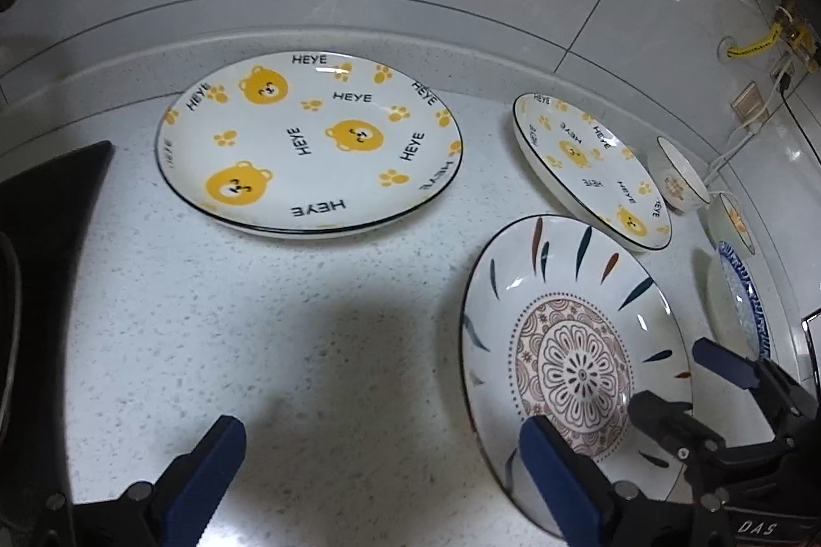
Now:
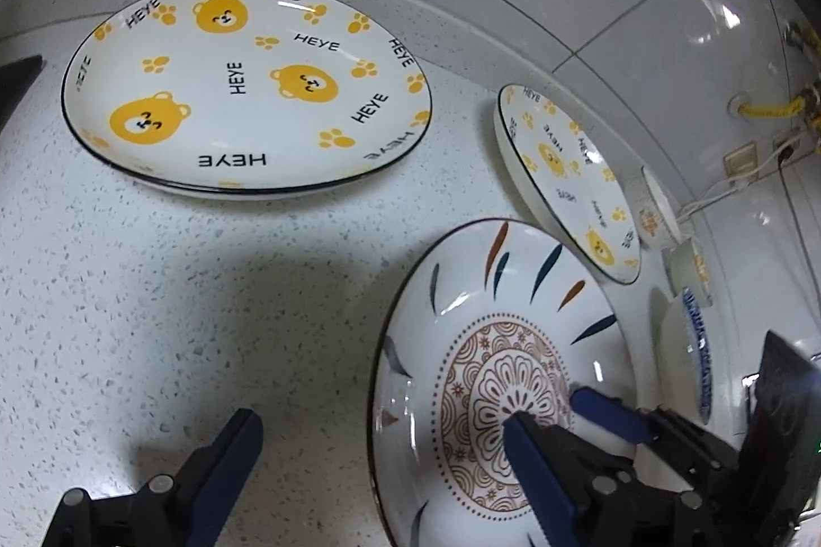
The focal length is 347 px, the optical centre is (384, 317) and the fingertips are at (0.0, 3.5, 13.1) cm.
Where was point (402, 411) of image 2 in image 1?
[486, 376]
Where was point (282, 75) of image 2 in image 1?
[334, 132]
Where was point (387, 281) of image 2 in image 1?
[457, 281]
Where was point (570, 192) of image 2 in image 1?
[596, 178]
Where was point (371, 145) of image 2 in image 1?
[422, 178]
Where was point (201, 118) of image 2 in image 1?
[282, 178]
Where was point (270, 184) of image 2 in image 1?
[353, 222]
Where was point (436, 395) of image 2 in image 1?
[511, 363]
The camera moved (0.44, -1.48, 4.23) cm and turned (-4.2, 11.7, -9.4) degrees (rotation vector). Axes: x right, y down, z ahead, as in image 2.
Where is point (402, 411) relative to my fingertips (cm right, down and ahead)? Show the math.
Match in image 1: (486, 376)
Lens distortion: small
Without the rotation = (486, 376) rotated by (4.2, -11.7, 9.4) degrees = (404, 358)
Shift in y = 358 - 411 = -53 px
Pixels from centre = 358 - 317 = 41 px
Depth = (focal length · move down - pixels from centre · move ahead) / shift = (347 · (-1.48) - 41 · 4.23) / (-53) = (-513.56 - 173.43) / (-53) = -686.99 / (-53) = 13.0 cm
Right of the camera = (x - centre x) · depth / focal length = (402 - 384) · 13.0 / 347 = 0.7 cm
Down from the camera = (y - centre y) · depth / focal length = (411 - 317) · 13.0 / 347 = 3.5 cm
Offset = (right, down, depth) - fingertips = (0.7, 3.5, 13.0) - (0.0, 3.5, 13.1) = (0.7, 0.0, -0.1) cm
If I closed now, would that point be between the fingertips? yes
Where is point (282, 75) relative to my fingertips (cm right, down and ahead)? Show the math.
Match in image 1: (334, 132)
Lens distortion: too large to triangulate
Depth ≈ 15.7 cm
Right of the camera ≈ -5.9 cm
Down from the camera ≈ -13.9 cm
Offset = (right, down, depth) - fingertips = (-5.9, -13.9, 15.7) - (0.0, 3.5, 13.1) = (-5.9, -17.4, 2.6) cm
If I closed now, would that point be between the fingertips? no
